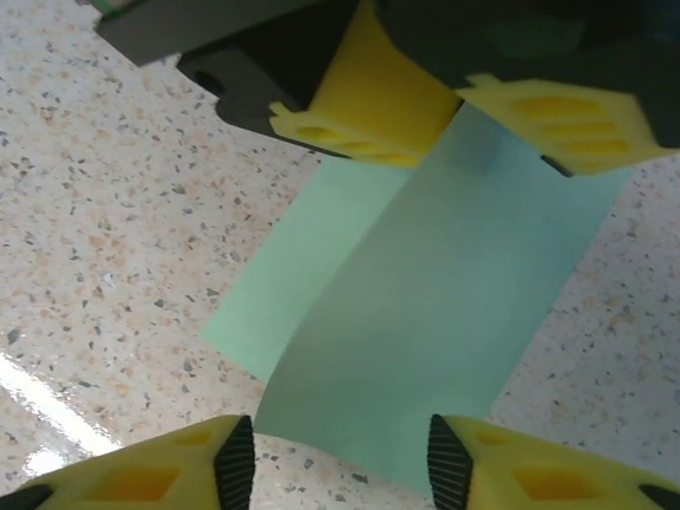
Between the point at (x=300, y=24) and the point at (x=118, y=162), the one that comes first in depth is the point at (x=300, y=24).
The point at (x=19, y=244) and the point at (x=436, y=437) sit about 15 cm from each other.
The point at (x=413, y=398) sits 15 cm from the camera.
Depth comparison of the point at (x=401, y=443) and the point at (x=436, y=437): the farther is the point at (x=401, y=443).
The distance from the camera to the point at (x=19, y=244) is 15 cm.
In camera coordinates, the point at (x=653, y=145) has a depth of 7 cm.
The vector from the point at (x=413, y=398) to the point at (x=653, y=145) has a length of 10 cm.
